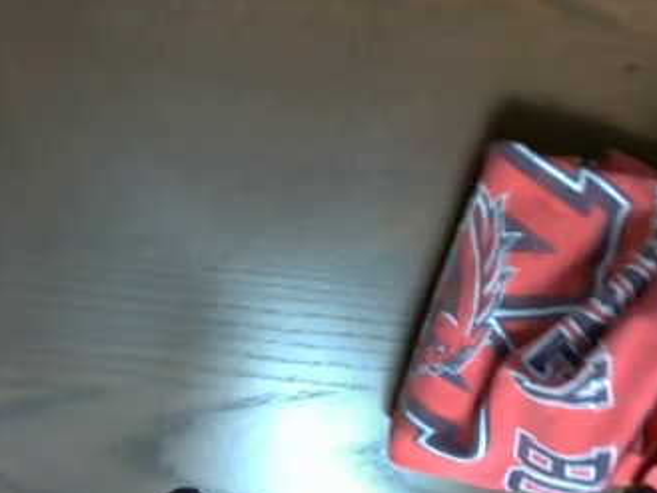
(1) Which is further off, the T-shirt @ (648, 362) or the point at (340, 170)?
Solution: point at (340, 170)
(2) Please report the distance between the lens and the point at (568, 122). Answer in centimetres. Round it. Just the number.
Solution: 29
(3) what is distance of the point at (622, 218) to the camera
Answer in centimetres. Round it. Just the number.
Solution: 26
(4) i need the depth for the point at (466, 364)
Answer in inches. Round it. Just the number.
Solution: 11
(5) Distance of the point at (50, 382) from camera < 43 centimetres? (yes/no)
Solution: Yes.
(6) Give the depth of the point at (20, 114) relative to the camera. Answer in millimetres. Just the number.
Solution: 277
